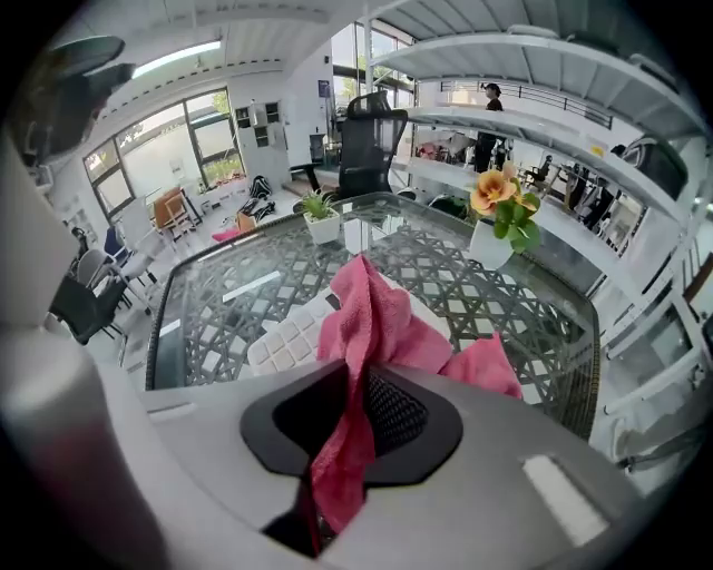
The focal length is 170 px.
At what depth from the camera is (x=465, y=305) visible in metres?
0.199

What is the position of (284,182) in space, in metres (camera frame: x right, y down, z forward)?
(-1.604, -2.140, 3.234)

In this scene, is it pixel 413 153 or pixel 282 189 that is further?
pixel 282 189

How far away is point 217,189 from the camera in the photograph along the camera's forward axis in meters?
2.603

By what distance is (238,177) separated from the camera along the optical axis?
2.795 meters

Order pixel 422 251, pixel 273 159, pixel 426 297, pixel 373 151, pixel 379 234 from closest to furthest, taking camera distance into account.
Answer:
pixel 426 297 < pixel 422 251 < pixel 379 234 < pixel 373 151 < pixel 273 159

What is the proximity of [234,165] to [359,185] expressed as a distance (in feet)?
12.597

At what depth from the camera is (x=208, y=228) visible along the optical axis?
6.859 feet

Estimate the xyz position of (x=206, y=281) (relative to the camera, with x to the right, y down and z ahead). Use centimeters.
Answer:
(-27.0, 0.4, 24.2)

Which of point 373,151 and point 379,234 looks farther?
point 373,151

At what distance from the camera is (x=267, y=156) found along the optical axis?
2746 millimetres

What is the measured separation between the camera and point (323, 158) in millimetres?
3379

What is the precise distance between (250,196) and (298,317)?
12.905 feet

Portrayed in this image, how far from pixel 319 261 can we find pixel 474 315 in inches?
9.48

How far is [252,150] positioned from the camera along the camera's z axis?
2.513 meters

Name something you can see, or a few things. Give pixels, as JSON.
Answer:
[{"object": "cloth", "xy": [374, 318]}]

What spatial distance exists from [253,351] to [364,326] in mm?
111

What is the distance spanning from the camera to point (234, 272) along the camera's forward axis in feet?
0.841
